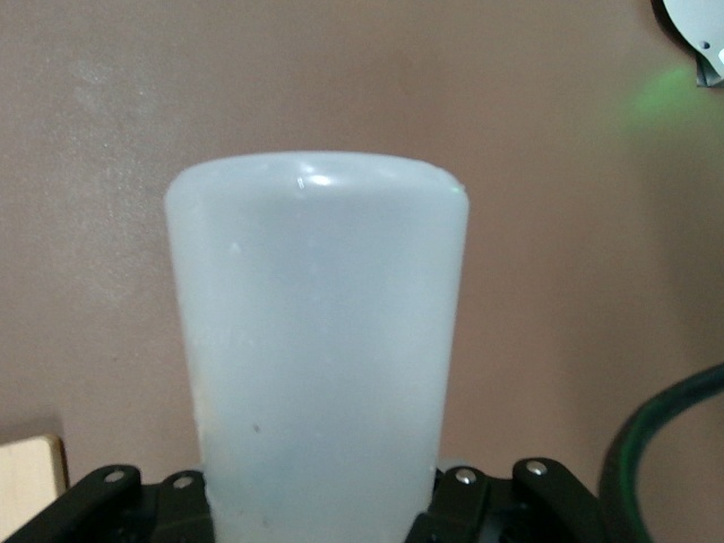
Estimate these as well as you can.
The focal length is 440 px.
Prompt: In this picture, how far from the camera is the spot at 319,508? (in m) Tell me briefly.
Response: From the lens, the spot at 319,508 is about 0.102 meters away.

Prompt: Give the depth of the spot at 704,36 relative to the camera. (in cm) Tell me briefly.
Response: Measured from the camera, the spot at 704,36 is 45.9 centimeters away.

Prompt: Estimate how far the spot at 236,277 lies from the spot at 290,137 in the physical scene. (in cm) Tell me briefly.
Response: As the crow flies, the spot at 290,137 to the spot at 236,277 is 23.9 centimeters.

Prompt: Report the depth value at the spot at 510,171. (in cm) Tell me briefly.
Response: The spot at 510,171 sits 37.3 centimeters from the camera.

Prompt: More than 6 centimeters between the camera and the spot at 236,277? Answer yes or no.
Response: yes

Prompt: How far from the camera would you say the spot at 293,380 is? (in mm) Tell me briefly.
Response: The range from the camera to the spot at 293,380 is 99 millimeters.

